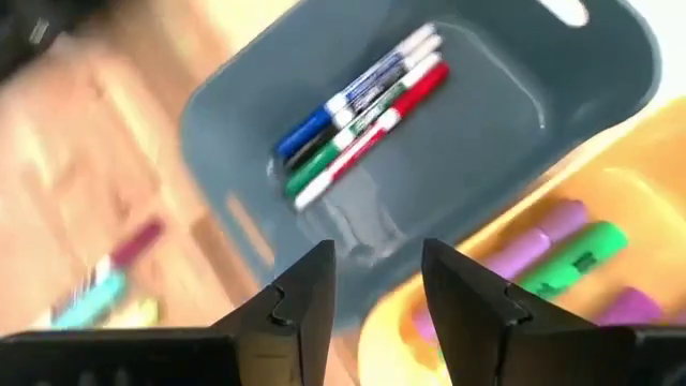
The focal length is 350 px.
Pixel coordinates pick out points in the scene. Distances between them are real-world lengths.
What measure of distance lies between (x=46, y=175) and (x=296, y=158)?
0.228m

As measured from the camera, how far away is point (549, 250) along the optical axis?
195 mm

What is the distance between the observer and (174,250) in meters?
0.260

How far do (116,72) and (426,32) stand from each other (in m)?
0.259

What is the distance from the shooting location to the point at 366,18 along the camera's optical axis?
214mm

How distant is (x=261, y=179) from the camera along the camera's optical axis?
24.7cm

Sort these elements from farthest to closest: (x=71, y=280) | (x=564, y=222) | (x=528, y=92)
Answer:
1. (x=71, y=280)
2. (x=528, y=92)
3. (x=564, y=222)

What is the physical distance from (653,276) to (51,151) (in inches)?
17.53

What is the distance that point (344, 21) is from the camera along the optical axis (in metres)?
0.204

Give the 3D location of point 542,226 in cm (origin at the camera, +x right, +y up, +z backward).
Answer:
(11.2, -1.8, -19.6)

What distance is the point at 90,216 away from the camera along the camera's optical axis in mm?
280

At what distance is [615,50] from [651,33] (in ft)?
0.050

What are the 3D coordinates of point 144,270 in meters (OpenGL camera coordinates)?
(-0.153, -0.058, -0.263)

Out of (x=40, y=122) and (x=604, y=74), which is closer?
(x=604, y=74)

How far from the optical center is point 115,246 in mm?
271

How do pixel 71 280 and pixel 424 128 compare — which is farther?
pixel 71 280

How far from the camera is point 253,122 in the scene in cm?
22.3
